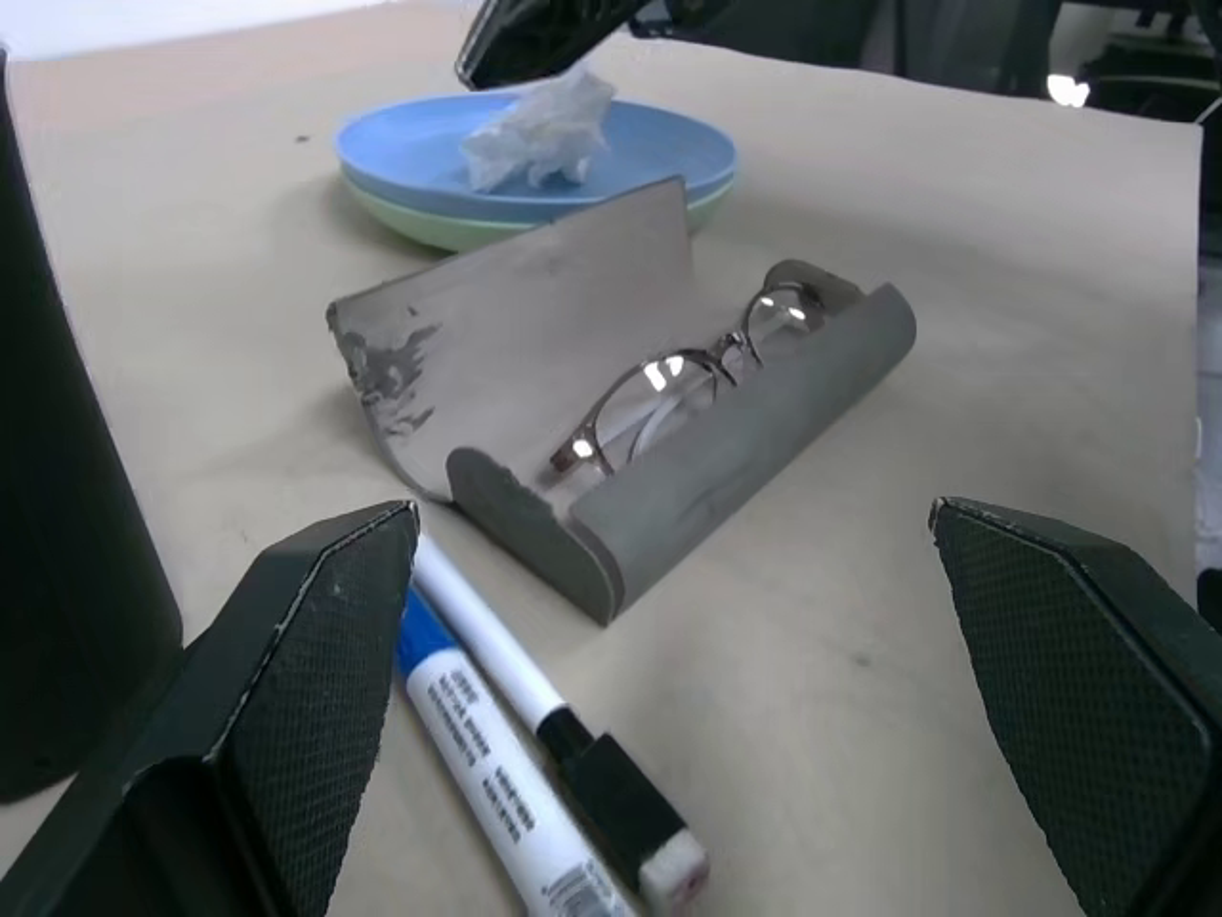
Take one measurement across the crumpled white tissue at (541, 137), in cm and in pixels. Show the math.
True span ≈ 4.3 cm
Opposite edges: (515, 104), (578, 183)
Apparent span = √((578 - 515)² + (183 - 104)²) = 101 px
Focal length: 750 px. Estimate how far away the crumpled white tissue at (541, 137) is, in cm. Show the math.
Distance = focal length · true span / apparent span = 750 · 4.3 / 101 = 31.9 cm
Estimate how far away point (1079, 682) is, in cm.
7.1
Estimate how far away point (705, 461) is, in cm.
17.2
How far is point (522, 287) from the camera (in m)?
0.215
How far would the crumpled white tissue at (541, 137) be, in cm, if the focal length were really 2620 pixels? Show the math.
Distance = focal length · true span / apparent span = 2620 · 4.3 / 101 = 111.5 cm
